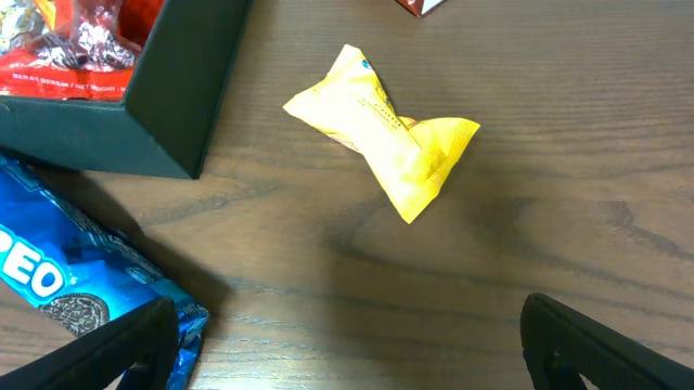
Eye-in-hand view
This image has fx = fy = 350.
If a wipe transition reveals the image starting from the left edge, is the gripper revealed before or after the blue Oreo packet at (66,260)?
(A) after
(B) before
(A)
Which way, right or left in the camera view, would the yellow wrapper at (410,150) need to slide to close the horizontal gap with the blue Oreo packet at (66,260)?
(A) right
(B) left
(B)
